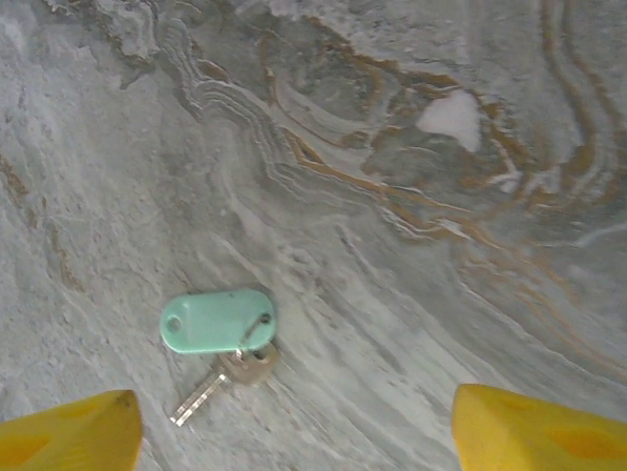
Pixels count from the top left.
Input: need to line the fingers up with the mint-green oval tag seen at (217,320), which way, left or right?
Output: Left
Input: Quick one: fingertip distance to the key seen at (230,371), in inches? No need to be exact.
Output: 3 inches
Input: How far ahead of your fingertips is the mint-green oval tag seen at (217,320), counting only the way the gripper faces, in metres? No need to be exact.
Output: 0.06 metres
